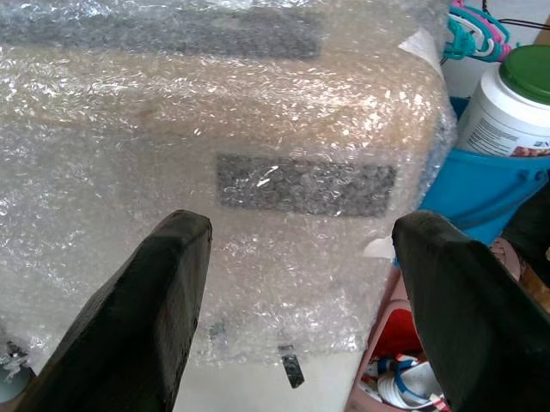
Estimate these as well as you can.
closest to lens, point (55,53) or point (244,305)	point (55,53)
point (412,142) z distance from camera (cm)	26.9
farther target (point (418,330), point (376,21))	point (376,21)
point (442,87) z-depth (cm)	25.9
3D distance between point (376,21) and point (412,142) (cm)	10.0
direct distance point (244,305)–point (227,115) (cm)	19.1
